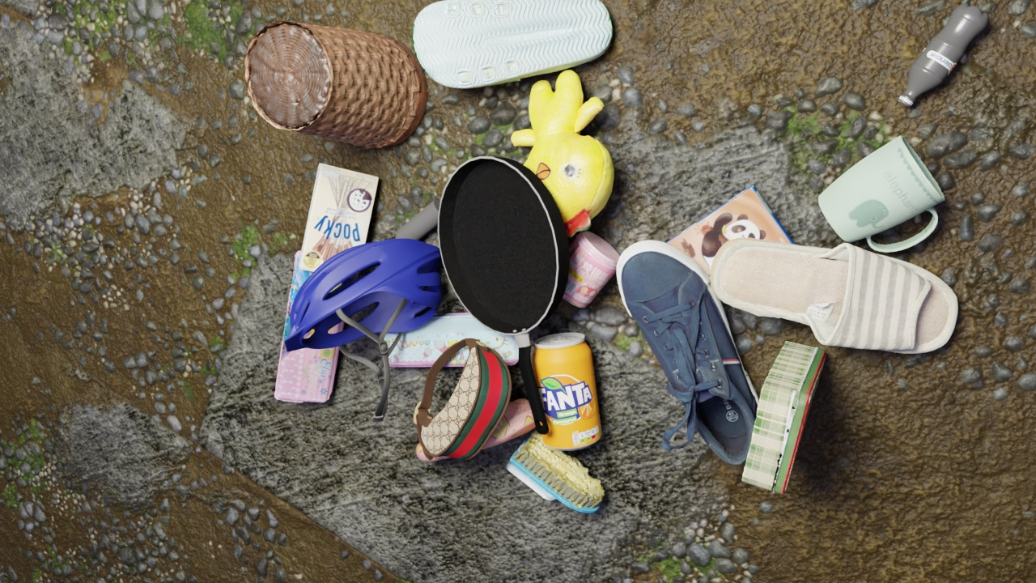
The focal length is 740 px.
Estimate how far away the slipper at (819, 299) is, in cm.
83.2
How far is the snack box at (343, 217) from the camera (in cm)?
103.6
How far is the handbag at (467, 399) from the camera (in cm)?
97.6
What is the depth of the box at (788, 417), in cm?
82.5
